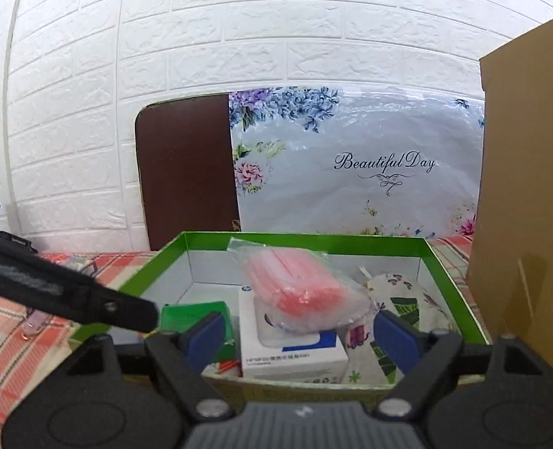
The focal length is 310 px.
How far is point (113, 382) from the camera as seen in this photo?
0.190 ft

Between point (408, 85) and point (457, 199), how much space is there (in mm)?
215

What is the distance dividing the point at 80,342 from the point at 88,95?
0.484 meters

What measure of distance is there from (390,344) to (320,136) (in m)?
0.388

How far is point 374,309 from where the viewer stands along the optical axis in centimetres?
22.5

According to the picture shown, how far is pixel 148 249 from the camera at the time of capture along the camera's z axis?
528 millimetres

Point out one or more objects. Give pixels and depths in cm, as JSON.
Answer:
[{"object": "green box", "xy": [295, 239], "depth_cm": 33.0}, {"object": "white-and-blue carton", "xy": [294, 352], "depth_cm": 20.2}, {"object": "floral bag", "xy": [358, 161], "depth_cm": 46.0}, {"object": "floral pouch", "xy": [403, 303], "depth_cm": 22.0}]

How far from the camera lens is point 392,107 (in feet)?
1.432

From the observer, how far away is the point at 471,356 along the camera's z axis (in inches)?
2.83

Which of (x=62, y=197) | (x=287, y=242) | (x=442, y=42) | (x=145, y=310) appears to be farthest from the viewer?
(x=62, y=197)

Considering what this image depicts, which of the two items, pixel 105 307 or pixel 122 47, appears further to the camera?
pixel 122 47

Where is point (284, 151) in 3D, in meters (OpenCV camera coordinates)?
(0.011, -0.110, 0.459)

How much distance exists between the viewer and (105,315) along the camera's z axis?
0.114m

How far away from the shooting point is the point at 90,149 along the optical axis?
48.3cm

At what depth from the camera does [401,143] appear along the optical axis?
0.450 metres

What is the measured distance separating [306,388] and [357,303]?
0.104 meters

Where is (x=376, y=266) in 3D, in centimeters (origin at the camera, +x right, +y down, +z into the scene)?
(10.7, 4.4, 31.7)

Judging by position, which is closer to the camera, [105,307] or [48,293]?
[48,293]
